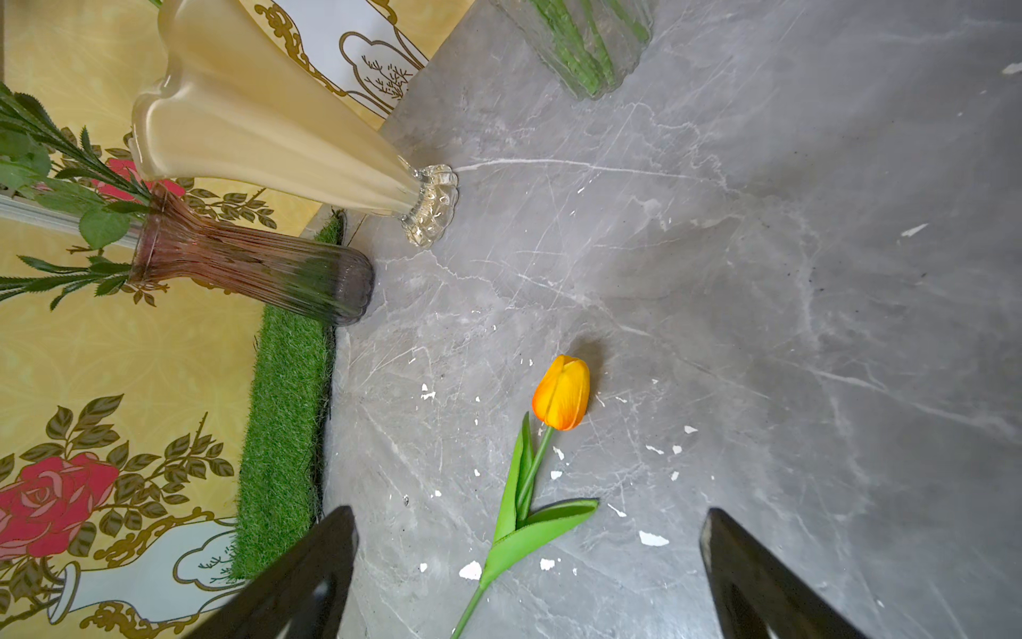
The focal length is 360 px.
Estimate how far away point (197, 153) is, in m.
0.247
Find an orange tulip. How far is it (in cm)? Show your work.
Pixel: (559, 400)
Opposite edges: (548, 425), (581, 360)
Span in the image = √((581 - 548)² + (425 - 360)²) = 73 px
Real span ≈ 4.5 cm
Distance from the camera = focal length × real span / span in the image = 360 × 4.5 / 73 = 22.2 cm
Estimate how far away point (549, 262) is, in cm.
28.9
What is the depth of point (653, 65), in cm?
26.4
